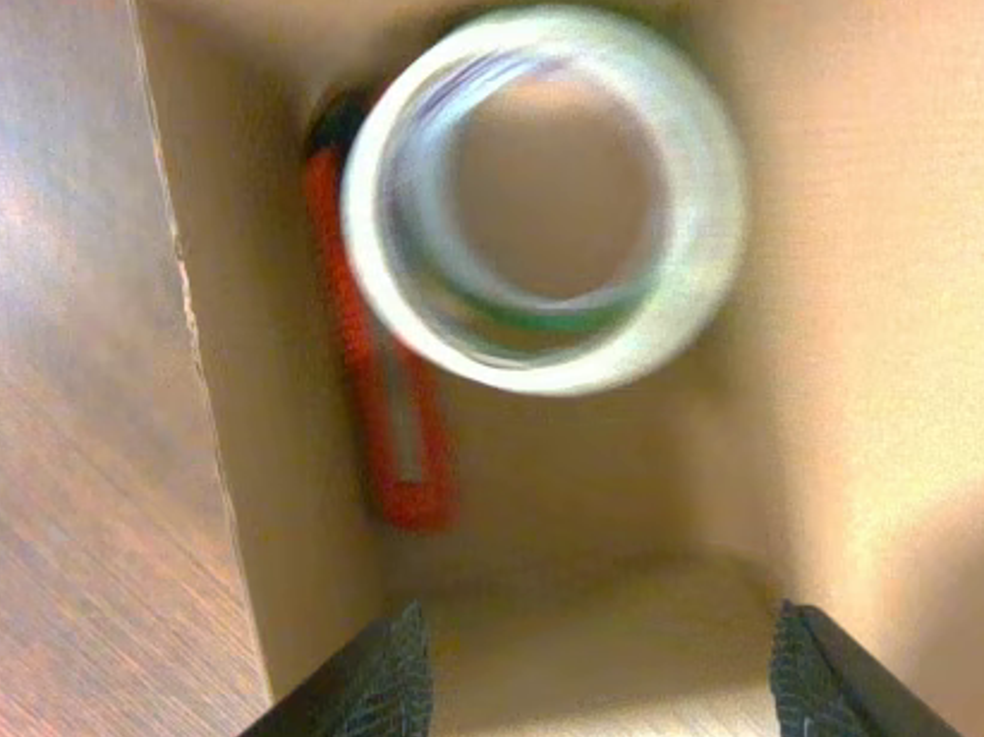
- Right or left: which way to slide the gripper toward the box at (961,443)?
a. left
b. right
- b
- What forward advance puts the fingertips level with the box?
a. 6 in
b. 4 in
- b
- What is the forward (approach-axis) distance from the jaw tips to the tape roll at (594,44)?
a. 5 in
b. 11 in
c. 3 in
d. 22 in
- a
